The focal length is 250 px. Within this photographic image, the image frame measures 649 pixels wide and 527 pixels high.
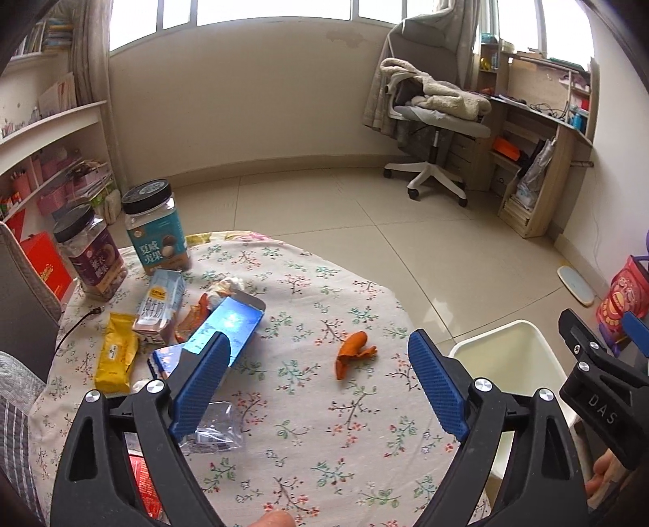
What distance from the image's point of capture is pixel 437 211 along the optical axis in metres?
1.18

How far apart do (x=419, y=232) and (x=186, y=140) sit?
1414 mm

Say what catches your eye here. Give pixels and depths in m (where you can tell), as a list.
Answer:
- milk carton (160, 304): 0.315 m
- orange peel (352, 353): 0.278 m
- flowered tablecloth (308, 438): 0.219 m
- yellow packet (116, 353): 0.256 m
- clear plastic wrapper (215, 430)
- blue box (231, 318): 0.279 m

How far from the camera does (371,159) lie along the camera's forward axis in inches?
62.74

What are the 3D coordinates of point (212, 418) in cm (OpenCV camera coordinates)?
(-10.4, 14.6, 19.5)

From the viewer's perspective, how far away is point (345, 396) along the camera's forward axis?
0.843 ft

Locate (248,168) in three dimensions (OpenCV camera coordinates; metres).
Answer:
(-0.452, -0.641, 1.466)

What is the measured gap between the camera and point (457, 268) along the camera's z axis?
83.6cm

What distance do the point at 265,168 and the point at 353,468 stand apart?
159.6 centimetres

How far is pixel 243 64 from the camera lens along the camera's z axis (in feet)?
3.36

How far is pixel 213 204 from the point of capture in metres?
1.20

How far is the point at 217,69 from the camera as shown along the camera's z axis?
3.282 feet

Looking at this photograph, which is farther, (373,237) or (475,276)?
(373,237)

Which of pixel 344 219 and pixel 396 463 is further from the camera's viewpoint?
pixel 344 219

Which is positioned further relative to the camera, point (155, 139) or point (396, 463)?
point (155, 139)

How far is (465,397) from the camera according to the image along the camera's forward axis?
0.07 meters

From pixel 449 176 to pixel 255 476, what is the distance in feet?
5.52

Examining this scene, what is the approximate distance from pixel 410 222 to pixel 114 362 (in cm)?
113.5
